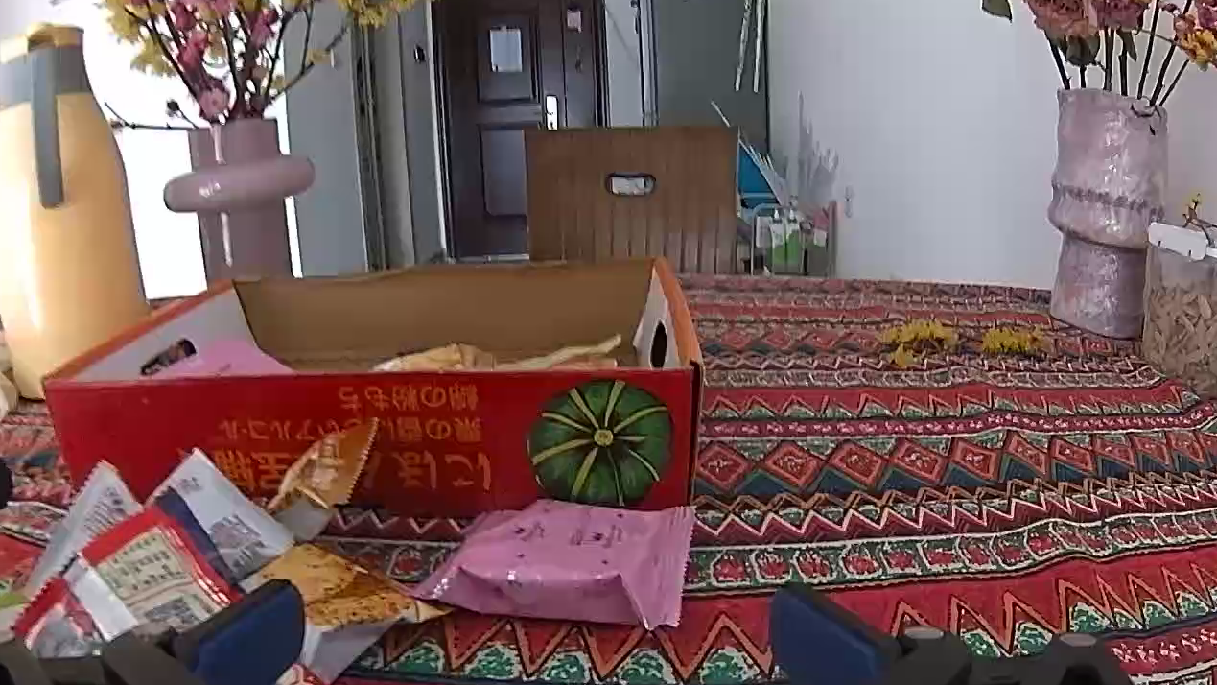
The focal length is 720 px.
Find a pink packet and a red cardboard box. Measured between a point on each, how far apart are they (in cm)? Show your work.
Pink packet: pixel (576, 562), depth ≈ 23.6 cm
Red cardboard box: pixel (385, 428), depth ≈ 29.0 cm
Difference in the image plane ≈ 8.8 cm
Depth difference = 29.0 − 23.6 = 5.4 cm
Total distance = √(difference in the image plane² + depth difference²) = √(8.8² + 5.4²) = 10.3 cm
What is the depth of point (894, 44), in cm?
132.2
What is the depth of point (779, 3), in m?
2.358
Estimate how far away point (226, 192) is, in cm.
57.0
